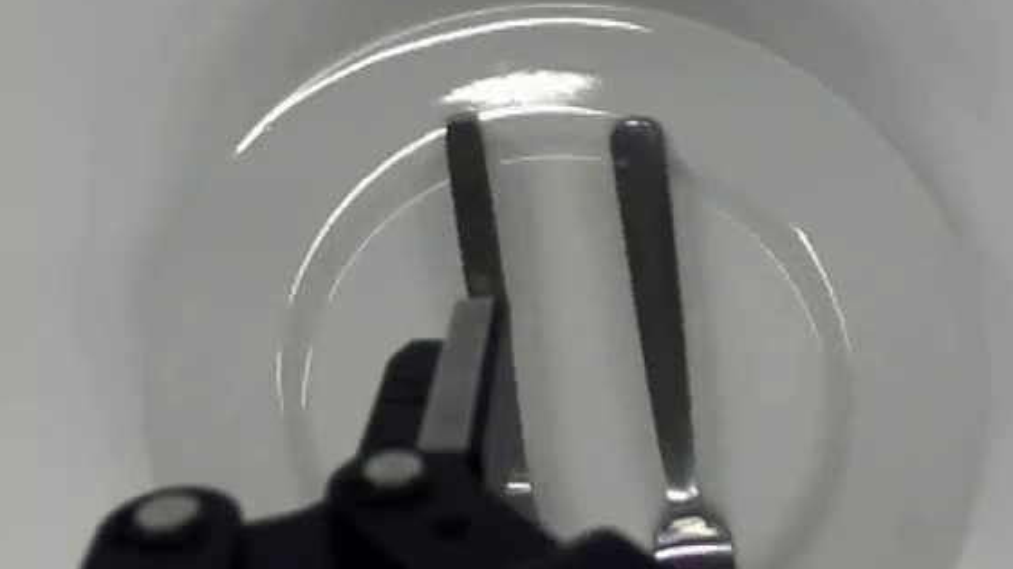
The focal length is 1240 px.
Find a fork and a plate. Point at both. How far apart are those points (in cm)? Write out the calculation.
Fork: at (692, 533), depth ≈ 39.4 cm
Plate: at (306, 277), depth ≈ 37.9 cm
Offset in the image plane ≈ 14.5 cm
Depth offset = 39.4 - 37.9 = 1.5 cm
Total distance = √(offset in the image plane² + depth offset²) = √(14.5² + 1.5²) = 14.6 cm
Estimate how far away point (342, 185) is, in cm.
37.0
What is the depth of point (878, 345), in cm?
37.2
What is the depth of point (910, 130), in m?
0.37
